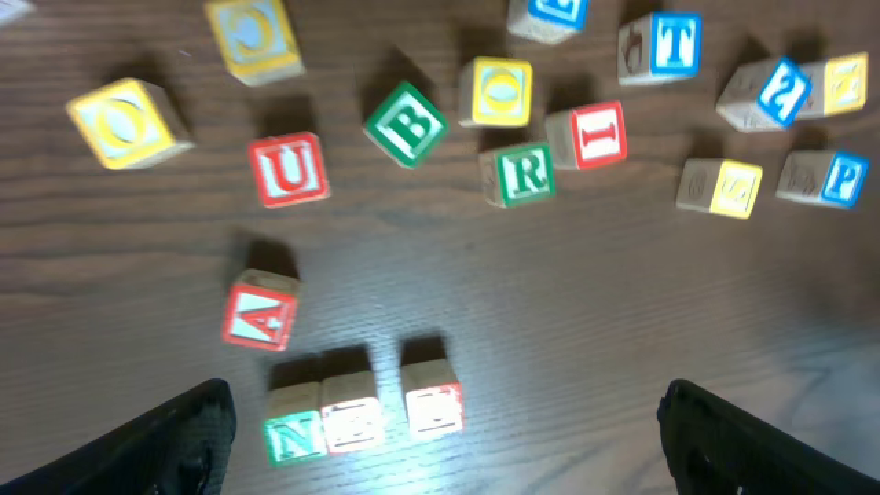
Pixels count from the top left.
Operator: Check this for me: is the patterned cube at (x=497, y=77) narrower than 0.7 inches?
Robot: no
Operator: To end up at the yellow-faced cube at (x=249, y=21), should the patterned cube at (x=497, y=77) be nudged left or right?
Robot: left
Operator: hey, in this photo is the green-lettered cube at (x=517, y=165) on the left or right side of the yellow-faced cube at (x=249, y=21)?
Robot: right
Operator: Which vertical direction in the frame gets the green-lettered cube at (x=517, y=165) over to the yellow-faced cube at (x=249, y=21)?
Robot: up
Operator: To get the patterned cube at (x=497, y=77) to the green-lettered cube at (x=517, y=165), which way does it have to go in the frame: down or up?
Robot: down
